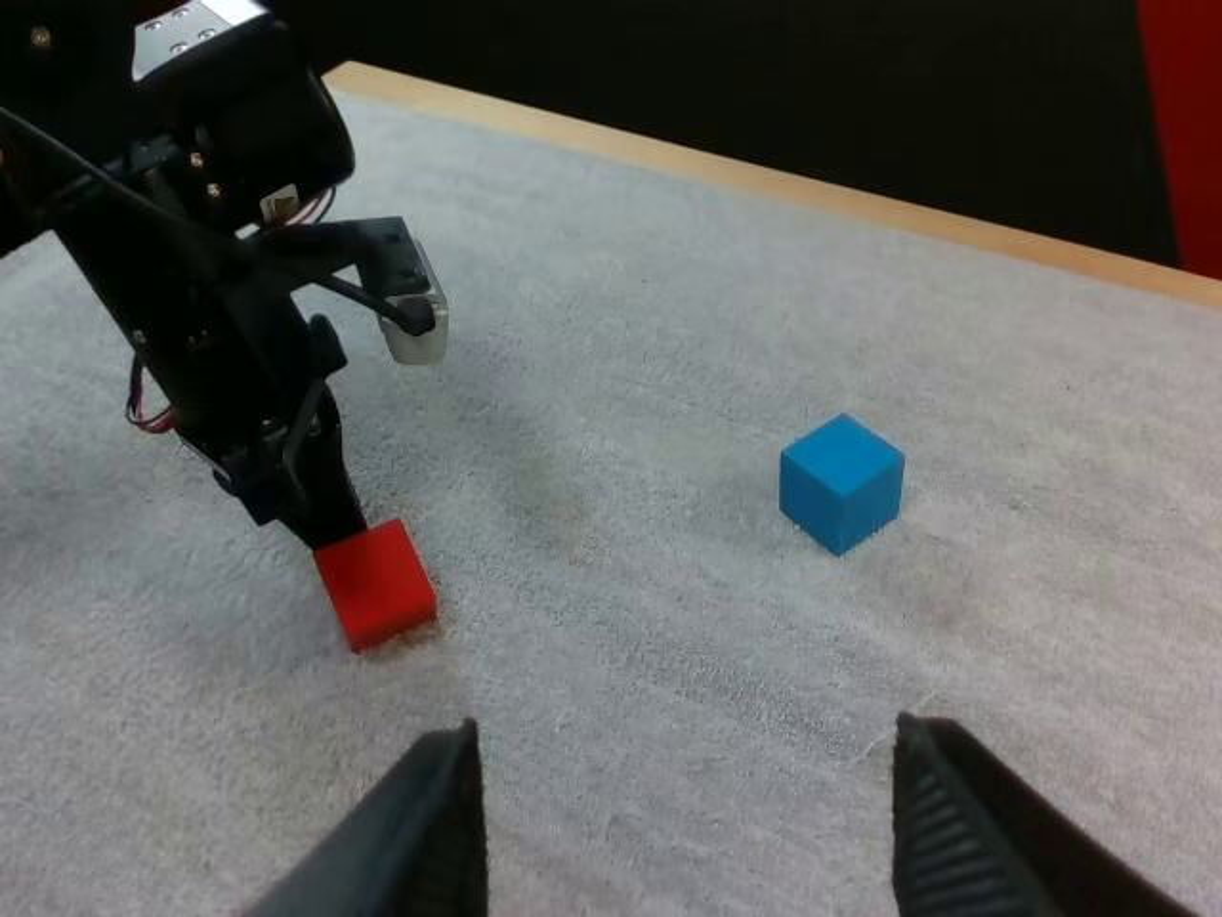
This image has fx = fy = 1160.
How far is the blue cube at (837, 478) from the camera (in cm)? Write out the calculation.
Physical span: about 5.7 cm
Edge pixels: (798, 438), (884, 525)
Span in pixels = sqrt((884 - 798)^2 + (525 - 438)^2) = 122 px
Depth = focal length * physical span / span in pixels = 1160 * 5.7 / 122 = 54.2 cm
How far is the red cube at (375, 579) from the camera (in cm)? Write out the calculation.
Physical span: about 4.7 cm
Edge pixels: (357, 536), (399, 635)
Span in pixels = sqrt((399 - 357)^2 + (635 - 536)^2) = 108 px
Depth = focal length * physical span / span in pixels = 1160 * 4.7 / 108 = 50.5 cm
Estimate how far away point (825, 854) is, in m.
0.430
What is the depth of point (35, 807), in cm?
46.7
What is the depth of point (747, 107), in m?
0.949
